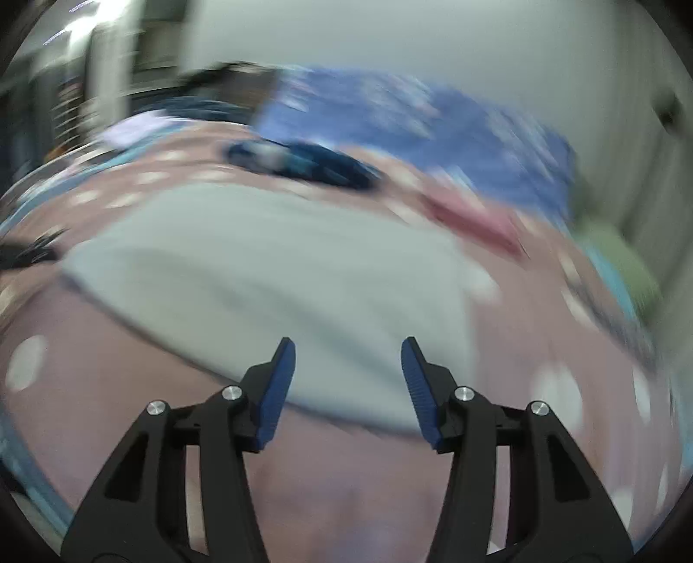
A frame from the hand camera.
Guess how far the spot at (147, 386) is from the lens. 14.0 cm
Tell me how far into the scene the spot at (437, 459) sits, measured from the camera. 14.4 cm
I need the depth offset of the spot at (370, 216) relative to the spot at (514, 332), please. 15.6 cm
If you measured from the camera, would the spot at (478, 174) or the spot at (189, 193) be closer? the spot at (189, 193)
Estimate the real-world distance between the spot at (297, 198) and the spot at (514, 332). 36.4 cm
depth of the spot at (297, 198) 41.6 cm
